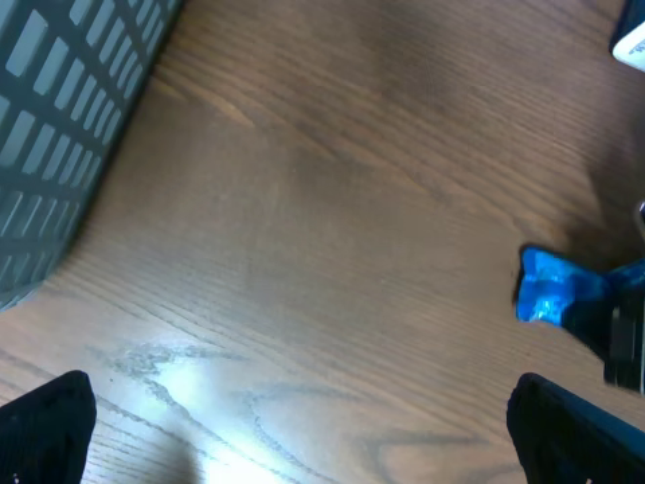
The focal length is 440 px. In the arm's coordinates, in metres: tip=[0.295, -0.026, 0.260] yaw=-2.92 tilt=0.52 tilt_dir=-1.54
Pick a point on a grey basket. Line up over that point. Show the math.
Grey basket: pixel (4, 78)
Going straight down, the gripper lands at: (261, 299)
Offset right in the picture ≈ -0.111 m
Offset up in the picture ≈ 0.104 m
Picture right, in the arm's axes = (cos(yaw), sin(yaw)) = (cos(-2.92), sin(-2.92)) = (-0.976, -0.220)
Picture up, in the arm's axes = (-sin(yaw), cos(yaw)) = (0.220, -0.976)
Move = offset right * picture right + offset up * picture up = -0.111 * (-0.976, -0.220) + 0.104 * (0.220, -0.976) = (0.131, -0.077) m
Target = tip + move = (0.295, -0.026) + (0.131, -0.077) = (0.426, -0.103) m
Length of the move = sqrt(0.131^2 + (-0.077)^2) = 0.152 m
Already lined up (within 0.02 m)? 0.152 >= 0.02, so no
